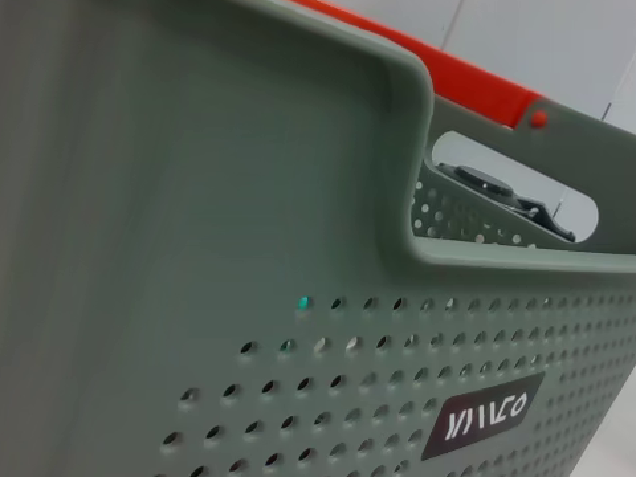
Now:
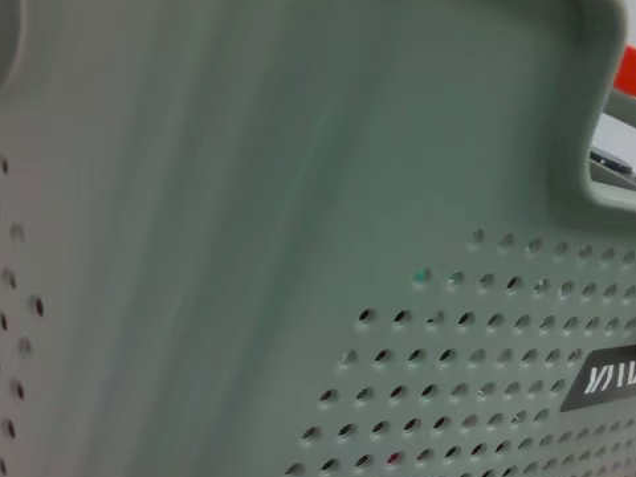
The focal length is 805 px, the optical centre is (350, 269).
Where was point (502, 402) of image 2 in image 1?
[357, 460]
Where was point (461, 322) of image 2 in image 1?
[300, 388]
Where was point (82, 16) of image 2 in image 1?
out of view
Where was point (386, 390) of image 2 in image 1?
[223, 466]
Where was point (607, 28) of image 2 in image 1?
[412, 95]
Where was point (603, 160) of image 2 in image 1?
[485, 185]
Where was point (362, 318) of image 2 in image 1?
[184, 398]
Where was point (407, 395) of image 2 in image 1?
[248, 468]
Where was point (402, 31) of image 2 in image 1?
[187, 109]
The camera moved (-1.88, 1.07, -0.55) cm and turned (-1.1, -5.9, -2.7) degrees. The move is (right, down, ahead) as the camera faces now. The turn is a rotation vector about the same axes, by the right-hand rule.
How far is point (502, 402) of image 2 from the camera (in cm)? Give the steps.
Match in image 1: (357, 460)
Lens distortion: small
Without the rotation = (357, 460) rotated by (1.1, 5.9, 2.7) degrees = (431, 447)
Disparity in x = 431 - 502 = -71 px
Pixels from centre = 431 - 350 = 81 px
Depth = (focal length × move right - pixels from centre × move ahead) / disparity = (805 × (-1.88) - 81 × (-0.55)) / (-71) = (-1513.4 - (-44.55)) / (-71) = -1468.85 / (-71) = 20.7 cm
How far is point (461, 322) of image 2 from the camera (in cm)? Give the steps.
Match in image 1: (300, 388)
Lens distortion: small
Without the rotation = (300, 388) rotated by (1.1, 5.9, 2.7) degrees = (378, 372)
Disparity in x = 378 - 461 = -83 px
Pixels from centre = 378 - 350 = 28 px
Depth = (focal length × move right - pixels from centre × move ahead) / disparity = (805 × (-1.88) - 28 × (-0.55)) / (-83) = (-1513.4 - (-15.4)) / (-83) = -1498 / (-83) = 18.0 cm
